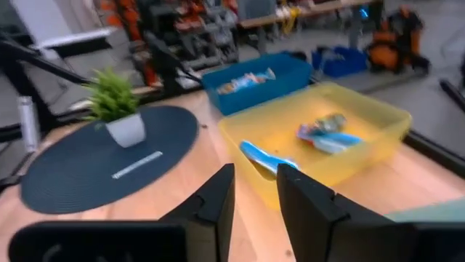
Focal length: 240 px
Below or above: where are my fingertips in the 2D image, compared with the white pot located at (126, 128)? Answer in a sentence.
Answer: In the 2D image, the fingertips are below the white pot located at (126, 128).
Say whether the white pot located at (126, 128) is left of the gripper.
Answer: Yep.
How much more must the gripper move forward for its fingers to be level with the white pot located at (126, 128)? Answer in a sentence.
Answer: The fingertips would draw even with the white pot located at (126, 128) after a forward move of 36 cm.
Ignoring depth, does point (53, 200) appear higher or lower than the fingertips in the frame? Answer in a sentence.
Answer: Point (53, 200) is lower in the frame.
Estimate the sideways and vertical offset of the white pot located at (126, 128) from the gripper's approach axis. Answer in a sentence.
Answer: Aligning the claw with the white pot located at (126, 128) in the gripper's own frame takes 23 cm to the left and 11 cm down.
